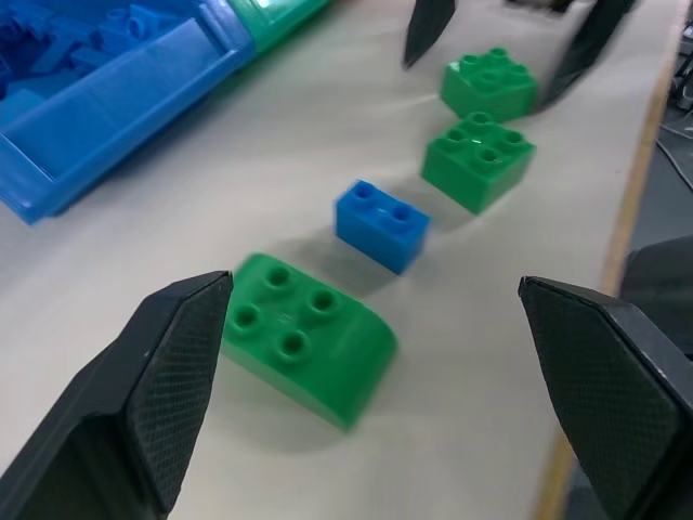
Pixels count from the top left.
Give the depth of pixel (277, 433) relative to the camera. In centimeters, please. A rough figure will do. It's 13 cm away.
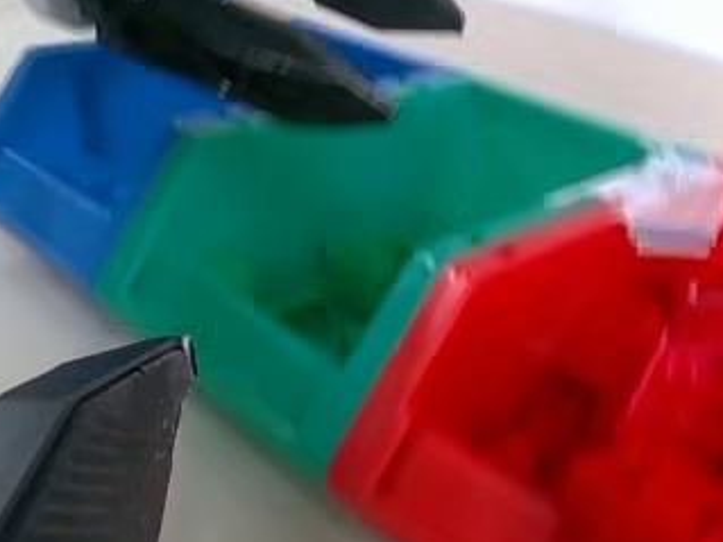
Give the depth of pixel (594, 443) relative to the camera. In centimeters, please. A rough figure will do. It's 24 cm away.
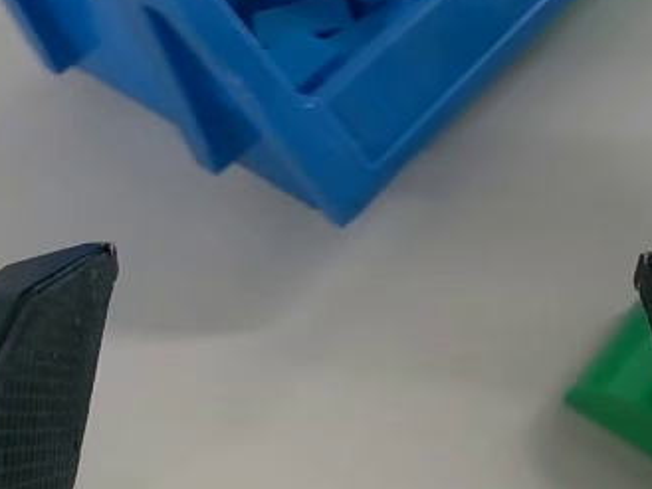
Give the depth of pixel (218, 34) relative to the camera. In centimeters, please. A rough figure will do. It's 18 cm away.
